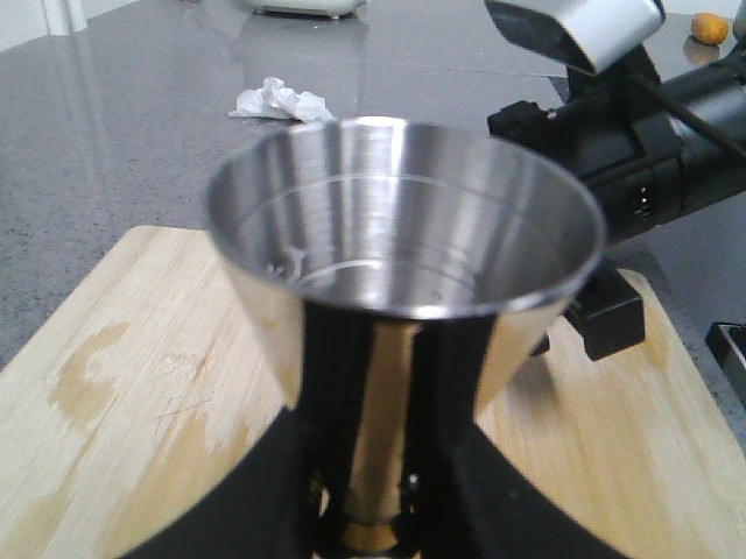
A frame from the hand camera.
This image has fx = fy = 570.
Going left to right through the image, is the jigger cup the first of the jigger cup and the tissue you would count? No
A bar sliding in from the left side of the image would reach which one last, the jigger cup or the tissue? The jigger cup
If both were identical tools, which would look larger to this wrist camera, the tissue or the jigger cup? The jigger cup
